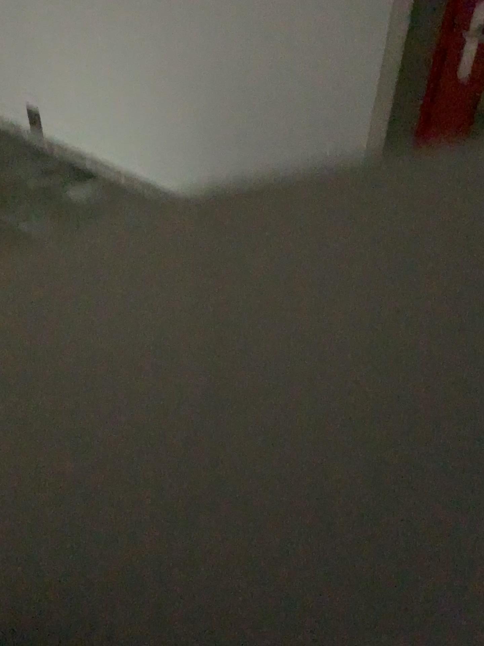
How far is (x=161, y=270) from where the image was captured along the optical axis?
2.36 m

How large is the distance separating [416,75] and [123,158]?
5.53 ft

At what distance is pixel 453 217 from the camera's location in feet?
6.63

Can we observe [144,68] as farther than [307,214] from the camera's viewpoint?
Yes

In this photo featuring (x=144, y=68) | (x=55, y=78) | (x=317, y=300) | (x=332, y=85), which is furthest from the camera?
(x=55, y=78)

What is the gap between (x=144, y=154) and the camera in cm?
282

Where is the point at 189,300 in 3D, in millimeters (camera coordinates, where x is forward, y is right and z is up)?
(2207, -215, 65)

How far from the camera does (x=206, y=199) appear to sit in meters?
2.67

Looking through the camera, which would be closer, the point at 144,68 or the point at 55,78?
the point at 144,68

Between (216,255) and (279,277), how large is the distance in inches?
12.8

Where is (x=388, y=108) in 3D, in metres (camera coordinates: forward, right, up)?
(1.91, 0.53, 0.74)

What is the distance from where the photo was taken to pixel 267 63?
206 centimetres

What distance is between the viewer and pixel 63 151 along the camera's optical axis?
324 cm

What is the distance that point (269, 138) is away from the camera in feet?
7.32

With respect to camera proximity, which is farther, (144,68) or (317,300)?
(144,68)

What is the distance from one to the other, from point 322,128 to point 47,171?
1758 mm

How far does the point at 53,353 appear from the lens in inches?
77.1

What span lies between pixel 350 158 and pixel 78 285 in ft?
4.01

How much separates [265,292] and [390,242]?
1.86 ft

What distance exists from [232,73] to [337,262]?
90 cm

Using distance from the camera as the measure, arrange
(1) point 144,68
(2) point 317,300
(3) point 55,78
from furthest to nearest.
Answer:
1. (3) point 55,78
2. (1) point 144,68
3. (2) point 317,300

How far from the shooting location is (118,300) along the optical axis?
2.19 m

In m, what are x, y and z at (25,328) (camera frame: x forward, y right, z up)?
(2.05, -0.83, -0.05)
